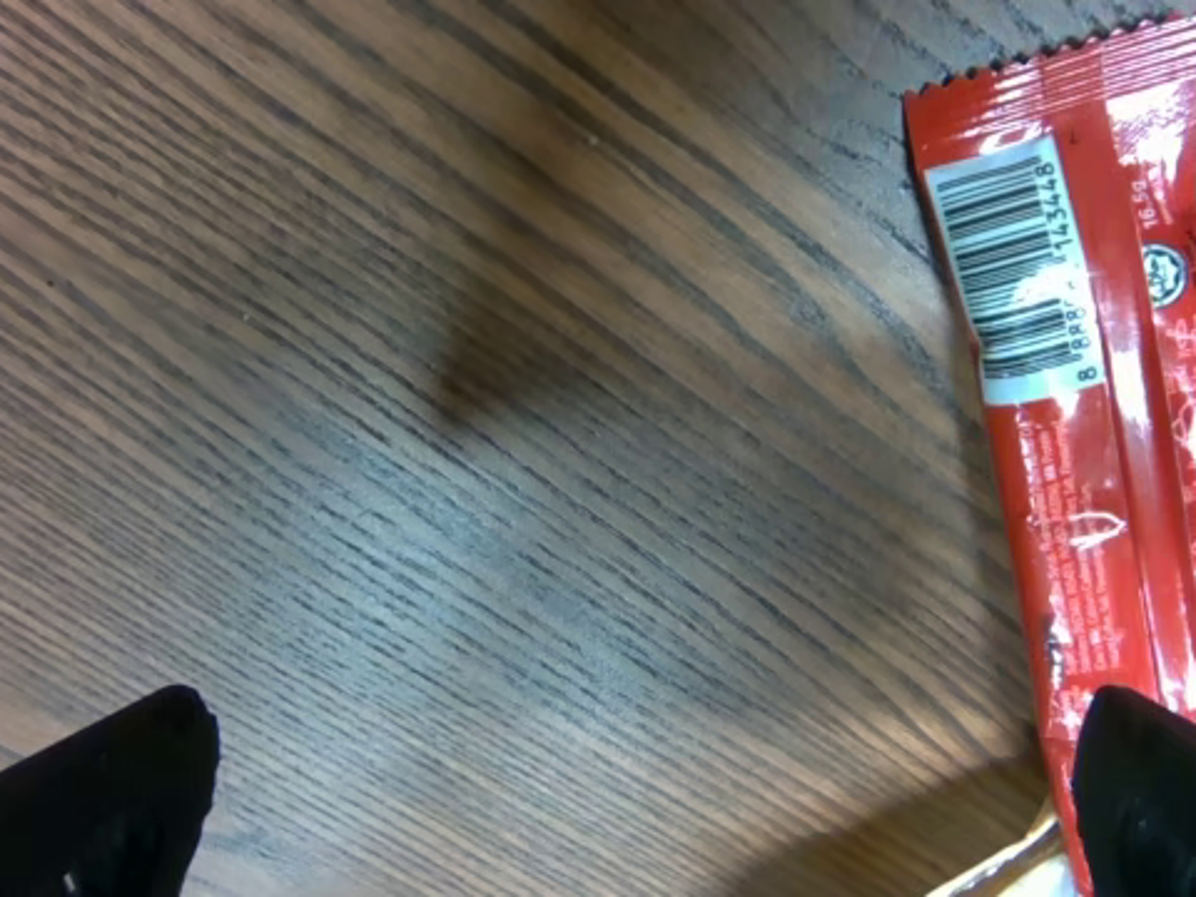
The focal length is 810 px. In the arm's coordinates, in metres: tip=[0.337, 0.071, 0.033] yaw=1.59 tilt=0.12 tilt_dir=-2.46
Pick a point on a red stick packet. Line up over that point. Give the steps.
Red stick packet: at (1055, 138)
Going straight down, the gripper lands at: (647, 565)
Error right in the image ≈ 0.051 m
Error up in the image ≈ 0.067 m
Image right, in the arm's axes = (cos(yaw), sin(yaw)) = (cos(1.59), sin(1.59)) = (-0.019, 1.000)
Image up, in the arm's axes = (-sin(yaw), cos(yaw)) = (-1.000, -0.019)
Move = error right * image right + error up * image up = 0.051 * (-0.019, 1.000) + 0.067 * (-1.000, -0.019) = (-0.068, 0.050) m
Target = tip + move = (0.337, 0.071) + (-0.068, 0.050) = (0.269, 0.121) m
Length of the move = sqrt((-0.068)^2 + 0.050^2) = 0.084 m
Already lined up (within 0.02 m)? 0.084 >= 0.02, so no
